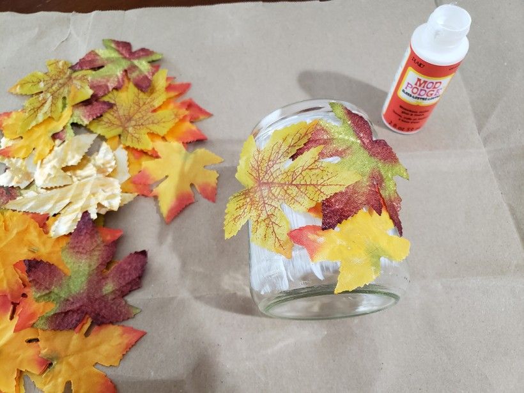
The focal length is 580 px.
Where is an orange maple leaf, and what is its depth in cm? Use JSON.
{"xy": [179, 176], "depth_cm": 43.6}
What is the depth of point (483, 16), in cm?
51.9
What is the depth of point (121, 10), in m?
0.529
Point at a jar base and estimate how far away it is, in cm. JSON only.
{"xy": [328, 303], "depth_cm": 38.2}
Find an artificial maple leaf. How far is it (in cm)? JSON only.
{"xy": [280, 186], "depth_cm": 32.6}
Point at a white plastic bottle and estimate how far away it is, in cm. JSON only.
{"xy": [427, 68], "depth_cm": 38.5}
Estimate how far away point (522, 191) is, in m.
0.441
